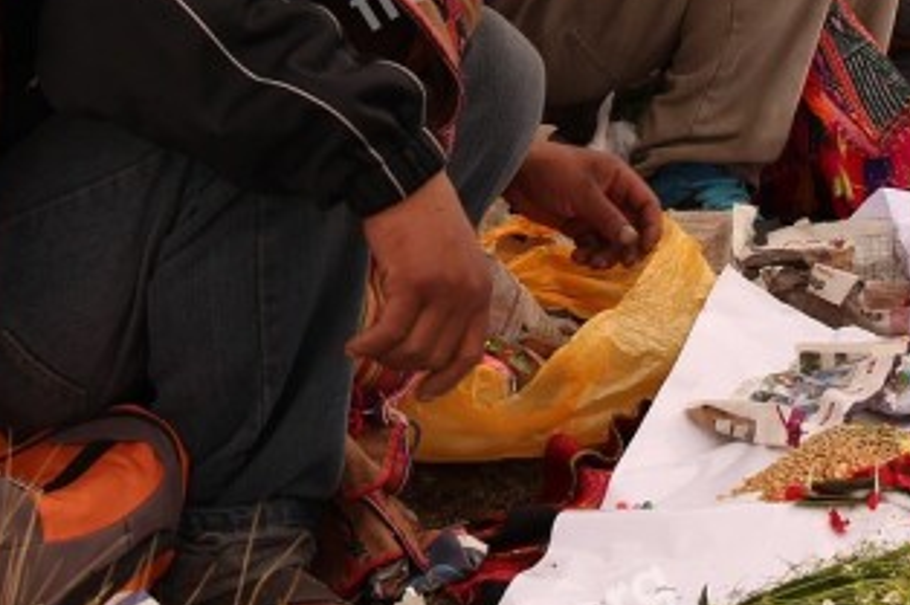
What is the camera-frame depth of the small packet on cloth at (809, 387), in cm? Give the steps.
Opposite edges: (720, 439), (901, 341)
Physical span across the line of sight ~ 31.7 cm
Span in pixels = sqrt((901 - 720)**2 + (439 - 341)**2) = 206 px
Focal length ~ 2340 px
Depth = focal length * physical span / span in pixels = 2340 * 31.7 / 206 = 360.1 cm
